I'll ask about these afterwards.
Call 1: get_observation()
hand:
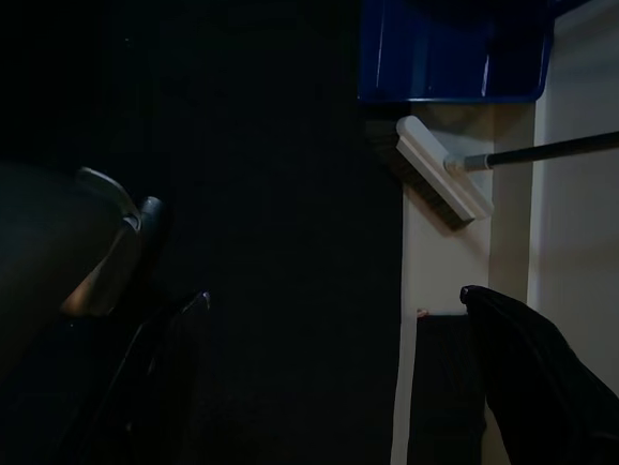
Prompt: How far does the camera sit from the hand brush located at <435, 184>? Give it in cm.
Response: 59.5cm

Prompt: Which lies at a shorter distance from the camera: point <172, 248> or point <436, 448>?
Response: point <172, 248>

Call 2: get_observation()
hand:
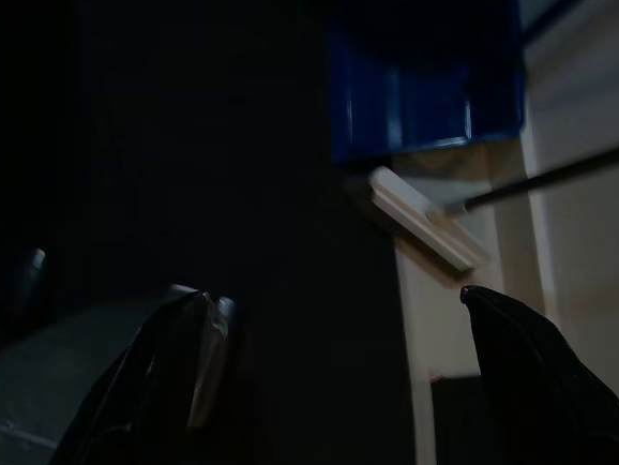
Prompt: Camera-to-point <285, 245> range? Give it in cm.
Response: 59.0cm

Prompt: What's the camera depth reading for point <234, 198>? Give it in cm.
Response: 58.4cm

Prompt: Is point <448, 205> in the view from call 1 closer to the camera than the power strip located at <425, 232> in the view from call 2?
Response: no

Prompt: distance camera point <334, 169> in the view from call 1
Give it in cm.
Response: 61.5cm

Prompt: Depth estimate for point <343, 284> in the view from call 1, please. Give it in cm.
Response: 63.7cm

